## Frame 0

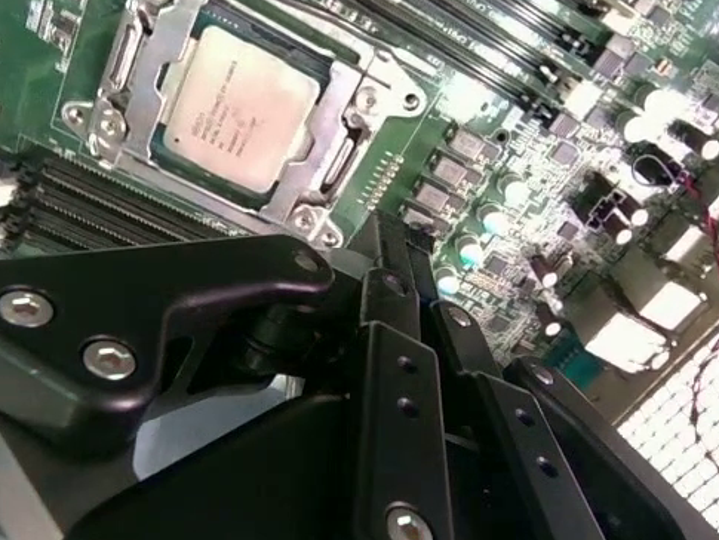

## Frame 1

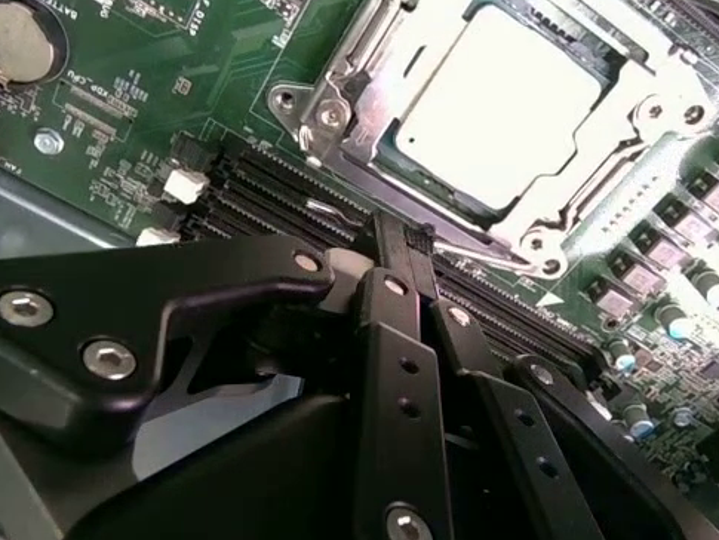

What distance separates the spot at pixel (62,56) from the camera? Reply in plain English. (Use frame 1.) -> Measured from the camera, the spot at pixel (62,56) is 0.153 metres away.
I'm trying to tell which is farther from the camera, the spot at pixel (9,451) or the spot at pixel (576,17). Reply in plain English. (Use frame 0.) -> In terms of distance to the camera, between the spot at pixel (9,451) and the spot at pixel (576,17) the larger belongs to the spot at pixel (576,17).
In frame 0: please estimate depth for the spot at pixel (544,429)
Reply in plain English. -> Relative to the camera, the spot at pixel (544,429) sits at a depth of 0.094 metres.
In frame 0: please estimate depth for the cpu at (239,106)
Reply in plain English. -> The distance from the camera to the cpu at (239,106) is 0.182 metres.
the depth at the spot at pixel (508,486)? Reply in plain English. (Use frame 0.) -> The estimated depth of the spot at pixel (508,486) from the camera is 0.081 metres.
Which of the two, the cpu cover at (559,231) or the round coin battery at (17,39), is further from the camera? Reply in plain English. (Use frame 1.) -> Ranking the cpu cover at (559,231) and the round coin battery at (17,39) by depth, the farther comes out as the cpu cover.
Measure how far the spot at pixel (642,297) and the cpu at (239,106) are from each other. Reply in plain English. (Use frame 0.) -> The cpu at (239,106) lies at a distance from the spot at pixel (642,297) of about 0.145 metres.
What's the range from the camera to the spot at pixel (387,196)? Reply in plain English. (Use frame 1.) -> The spot at pixel (387,196) sits 0.172 metres from the camera.
